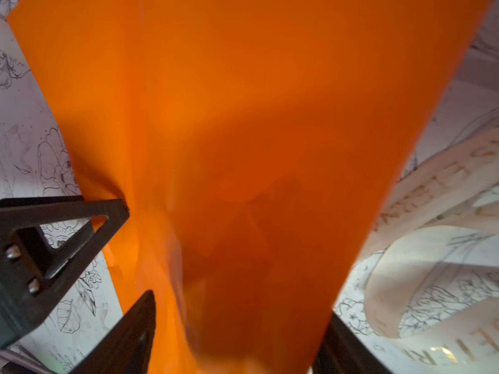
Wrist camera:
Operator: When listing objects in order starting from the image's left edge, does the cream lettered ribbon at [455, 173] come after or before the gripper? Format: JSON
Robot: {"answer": "after"}
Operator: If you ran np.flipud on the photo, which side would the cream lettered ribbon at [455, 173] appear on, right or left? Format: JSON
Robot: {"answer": "right"}
